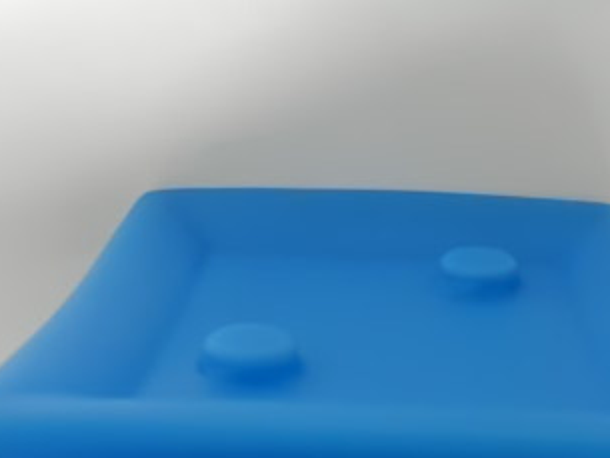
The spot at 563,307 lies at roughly 3.5 inches from the camera.
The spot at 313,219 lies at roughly 4.2 inches from the camera.
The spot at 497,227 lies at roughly 4.2 inches from the camera.
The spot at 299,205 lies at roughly 4.3 inches from the camera.
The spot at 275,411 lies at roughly 2.8 inches from the camera.
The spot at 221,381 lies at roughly 3.1 inches from the camera.
